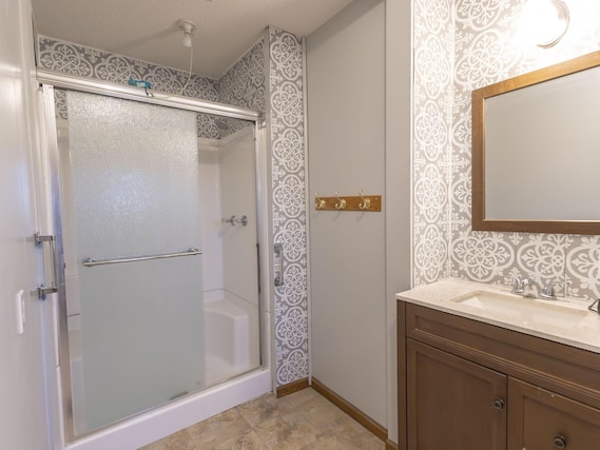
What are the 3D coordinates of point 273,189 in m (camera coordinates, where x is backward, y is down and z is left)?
(-2.04, -0.24, 0.17)

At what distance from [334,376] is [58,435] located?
58.8 inches

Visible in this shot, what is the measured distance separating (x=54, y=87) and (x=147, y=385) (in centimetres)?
166

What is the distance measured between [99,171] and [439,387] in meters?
1.92

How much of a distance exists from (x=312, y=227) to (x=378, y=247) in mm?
580

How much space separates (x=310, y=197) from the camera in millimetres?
2157

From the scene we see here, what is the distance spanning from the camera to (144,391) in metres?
1.80

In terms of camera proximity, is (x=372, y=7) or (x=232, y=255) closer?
(x=372, y=7)

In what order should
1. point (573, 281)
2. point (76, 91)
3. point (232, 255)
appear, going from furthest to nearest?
point (232, 255), point (76, 91), point (573, 281)

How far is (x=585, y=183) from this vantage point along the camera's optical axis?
1.18 m

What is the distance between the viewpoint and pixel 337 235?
6.40 feet

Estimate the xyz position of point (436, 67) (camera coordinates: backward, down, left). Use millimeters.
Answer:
(-1516, -782, -677)

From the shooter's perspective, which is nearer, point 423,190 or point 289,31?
point 423,190

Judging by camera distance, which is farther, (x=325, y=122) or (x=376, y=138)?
(x=325, y=122)

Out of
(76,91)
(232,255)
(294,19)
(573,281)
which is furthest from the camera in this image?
(232,255)

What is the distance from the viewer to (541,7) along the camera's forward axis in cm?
124

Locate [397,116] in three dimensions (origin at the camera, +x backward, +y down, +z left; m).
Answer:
(-1.51, -0.54, -0.48)

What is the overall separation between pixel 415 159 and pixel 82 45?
2.41 meters

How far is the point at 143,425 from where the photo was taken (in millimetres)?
1699

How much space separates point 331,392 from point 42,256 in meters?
1.80

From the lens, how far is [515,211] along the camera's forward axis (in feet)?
4.55

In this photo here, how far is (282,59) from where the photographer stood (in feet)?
6.66

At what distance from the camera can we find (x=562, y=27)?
121cm
